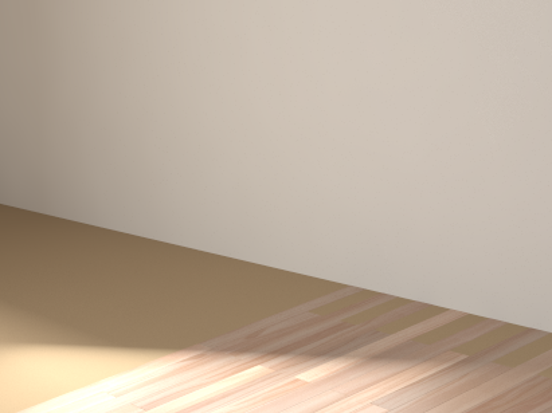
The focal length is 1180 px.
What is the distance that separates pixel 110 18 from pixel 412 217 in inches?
78.7

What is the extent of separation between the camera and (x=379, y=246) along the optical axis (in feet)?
14.1

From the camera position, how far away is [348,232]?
4.42 meters

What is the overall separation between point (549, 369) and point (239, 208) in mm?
1800

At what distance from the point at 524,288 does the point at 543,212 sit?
0.28 metres

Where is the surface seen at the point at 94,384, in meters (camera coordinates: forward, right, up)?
(3.84, -0.57, -0.55)

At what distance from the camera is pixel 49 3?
19.2 ft

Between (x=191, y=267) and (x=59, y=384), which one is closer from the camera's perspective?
(x=59, y=384)

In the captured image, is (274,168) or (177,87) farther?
(177,87)

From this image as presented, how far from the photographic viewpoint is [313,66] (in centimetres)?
435

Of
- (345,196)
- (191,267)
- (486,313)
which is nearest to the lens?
(486,313)

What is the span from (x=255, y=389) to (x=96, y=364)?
0.67 meters

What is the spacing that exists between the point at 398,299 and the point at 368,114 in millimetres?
664

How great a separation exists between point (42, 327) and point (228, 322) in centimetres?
73

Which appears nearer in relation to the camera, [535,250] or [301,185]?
[535,250]

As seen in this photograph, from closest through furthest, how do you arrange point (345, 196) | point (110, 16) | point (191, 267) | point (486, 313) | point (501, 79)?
point (501, 79) → point (486, 313) → point (345, 196) → point (191, 267) → point (110, 16)

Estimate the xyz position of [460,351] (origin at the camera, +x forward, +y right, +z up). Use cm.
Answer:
(370, 56, -44)

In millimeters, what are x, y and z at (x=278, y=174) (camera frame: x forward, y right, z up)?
(4678, 11, 127)

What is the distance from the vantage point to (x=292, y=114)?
452cm

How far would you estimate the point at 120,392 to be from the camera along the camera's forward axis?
12.3 ft

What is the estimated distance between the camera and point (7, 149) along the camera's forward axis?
6.59 metres

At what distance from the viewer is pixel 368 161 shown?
4.24m

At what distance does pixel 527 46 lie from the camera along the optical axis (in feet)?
11.6
